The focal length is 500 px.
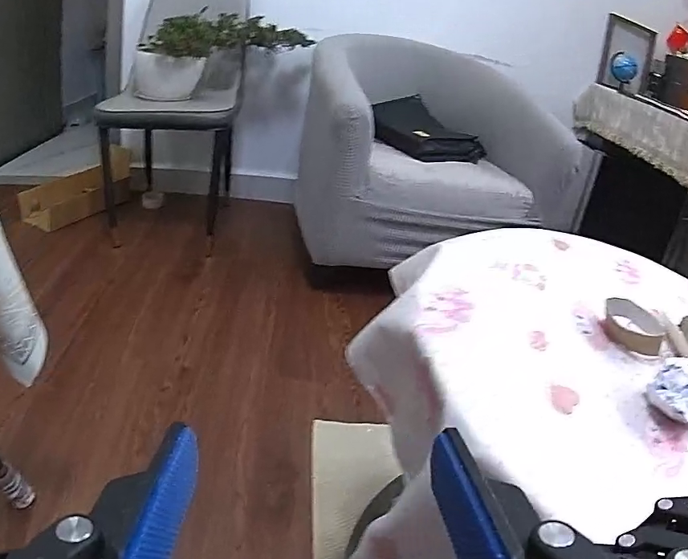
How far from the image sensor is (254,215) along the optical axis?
1700 mm

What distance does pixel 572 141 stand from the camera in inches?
46.69

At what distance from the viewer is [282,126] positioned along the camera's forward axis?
5.636 ft

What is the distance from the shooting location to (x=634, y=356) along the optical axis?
0.357 meters

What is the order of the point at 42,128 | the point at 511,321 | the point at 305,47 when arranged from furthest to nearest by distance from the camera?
the point at 42,128
the point at 305,47
the point at 511,321

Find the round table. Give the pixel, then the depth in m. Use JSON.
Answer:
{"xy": [596, 340], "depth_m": 0.367}

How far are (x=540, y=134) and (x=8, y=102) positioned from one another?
2.334m

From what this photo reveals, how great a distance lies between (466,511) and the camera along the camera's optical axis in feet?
0.298

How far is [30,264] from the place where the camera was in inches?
49.09

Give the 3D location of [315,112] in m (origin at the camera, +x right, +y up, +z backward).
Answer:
(-0.070, 0.431, -1.220)

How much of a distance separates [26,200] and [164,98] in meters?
0.640

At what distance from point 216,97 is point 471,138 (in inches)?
30.12

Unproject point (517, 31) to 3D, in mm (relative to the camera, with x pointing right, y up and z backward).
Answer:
(643, 908, -1567)

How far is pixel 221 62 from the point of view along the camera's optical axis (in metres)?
1.446

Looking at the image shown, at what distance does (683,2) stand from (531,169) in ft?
4.071

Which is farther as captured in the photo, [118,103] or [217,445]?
[118,103]

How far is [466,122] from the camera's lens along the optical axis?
149.8 cm

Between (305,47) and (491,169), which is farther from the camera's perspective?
(305,47)
